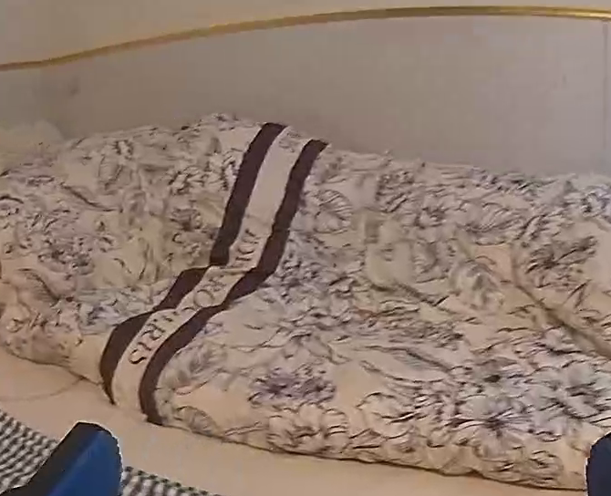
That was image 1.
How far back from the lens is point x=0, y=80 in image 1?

160.3 centimetres.

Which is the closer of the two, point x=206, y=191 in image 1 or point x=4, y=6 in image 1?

Point x=206, y=191 in image 1.

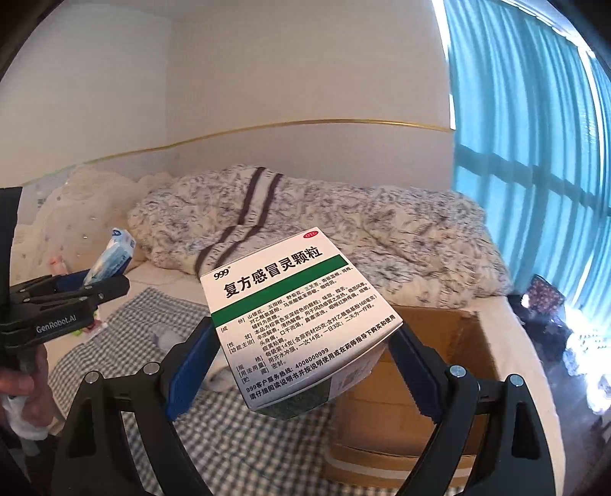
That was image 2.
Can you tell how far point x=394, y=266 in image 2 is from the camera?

64.8 centimetres.

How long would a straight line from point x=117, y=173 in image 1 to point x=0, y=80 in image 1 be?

89.3 centimetres.

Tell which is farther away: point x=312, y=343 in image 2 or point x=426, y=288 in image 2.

Point x=426, y=288 in image 2.

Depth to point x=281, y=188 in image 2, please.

108.6 centimetres.

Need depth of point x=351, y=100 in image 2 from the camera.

109.1 centimetres.

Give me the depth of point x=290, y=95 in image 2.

117.1 centimetres.

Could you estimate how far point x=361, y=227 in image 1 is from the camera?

103.4 centimetres.

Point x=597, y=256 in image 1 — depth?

71.1 centimetres.

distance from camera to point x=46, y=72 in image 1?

176.6 centimetres.

